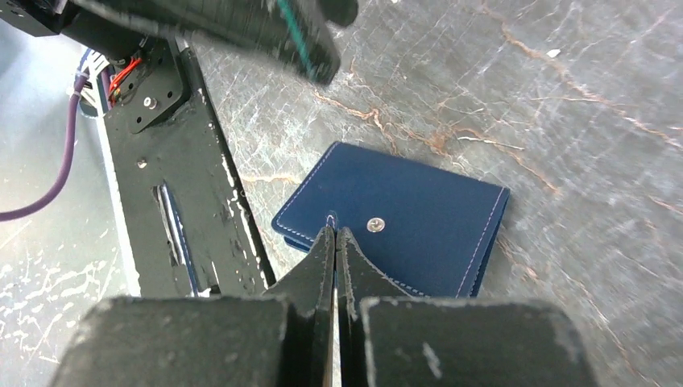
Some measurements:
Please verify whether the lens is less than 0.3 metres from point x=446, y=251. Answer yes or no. Yes
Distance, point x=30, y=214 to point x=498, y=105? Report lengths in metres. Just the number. 0.459
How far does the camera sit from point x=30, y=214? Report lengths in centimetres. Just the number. 36.8
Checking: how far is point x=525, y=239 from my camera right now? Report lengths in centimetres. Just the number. 18.0
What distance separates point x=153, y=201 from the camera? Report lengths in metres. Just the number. 0.292
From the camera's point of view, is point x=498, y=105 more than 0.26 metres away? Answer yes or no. No
